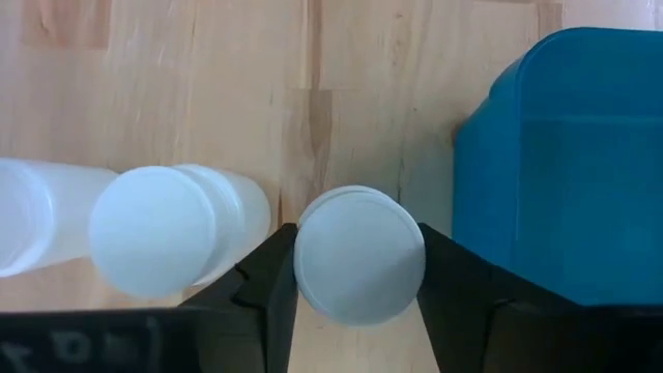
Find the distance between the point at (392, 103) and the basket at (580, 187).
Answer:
99 millimeters
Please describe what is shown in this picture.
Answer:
A dark gripper holds a round, white-topped object above a light wooden surface, with two similar white containers to the left and a blue bin to the right.
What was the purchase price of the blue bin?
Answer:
The photo cannot show that.
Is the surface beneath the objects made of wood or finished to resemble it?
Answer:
Yes, it appears so.
